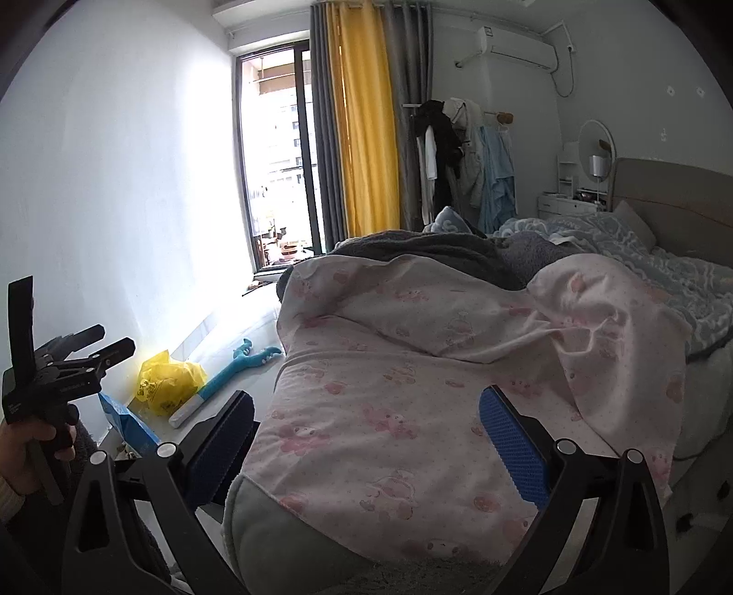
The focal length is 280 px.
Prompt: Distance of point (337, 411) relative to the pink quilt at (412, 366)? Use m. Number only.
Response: 0.149

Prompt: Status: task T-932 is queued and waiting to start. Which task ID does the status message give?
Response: T-932

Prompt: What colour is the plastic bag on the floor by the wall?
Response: The plastic bag is yellow.

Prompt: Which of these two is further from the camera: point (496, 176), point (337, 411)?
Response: point (496, 176)

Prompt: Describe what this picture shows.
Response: A bedroom with a pink patterned cover spread in the foreground, a bed behind it on the right, clothes hanging near a curtained window, and gripper jaws at the bottom of the view.

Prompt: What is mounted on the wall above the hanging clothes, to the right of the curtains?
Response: A white air conditioner

